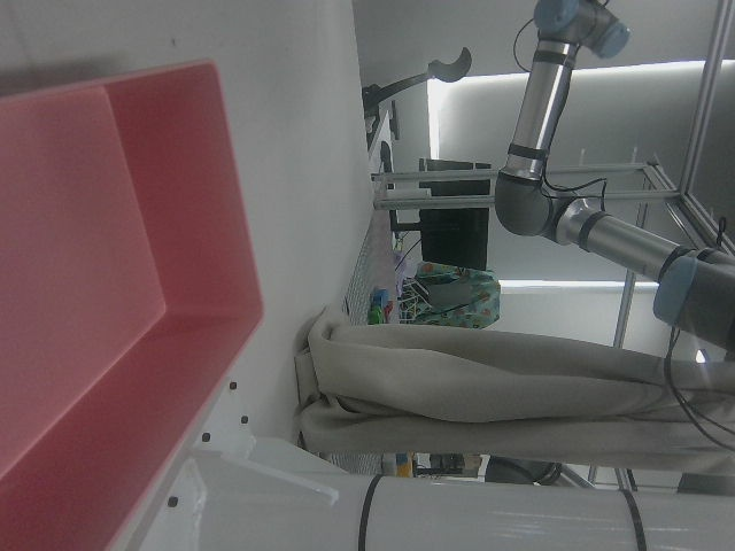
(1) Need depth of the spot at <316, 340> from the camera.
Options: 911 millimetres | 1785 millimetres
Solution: 911 millimetres
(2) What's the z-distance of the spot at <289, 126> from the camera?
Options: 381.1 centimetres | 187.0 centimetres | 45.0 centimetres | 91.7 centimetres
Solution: 91.7 centimetres
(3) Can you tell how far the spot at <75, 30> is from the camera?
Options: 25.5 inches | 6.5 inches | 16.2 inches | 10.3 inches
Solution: 16.2 inches
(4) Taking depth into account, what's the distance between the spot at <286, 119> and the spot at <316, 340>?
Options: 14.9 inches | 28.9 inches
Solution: 14.9 inches
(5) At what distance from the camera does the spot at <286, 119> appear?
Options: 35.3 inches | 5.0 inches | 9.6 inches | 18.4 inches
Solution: 35.3 inches
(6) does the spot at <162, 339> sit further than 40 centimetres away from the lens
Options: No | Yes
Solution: Yes
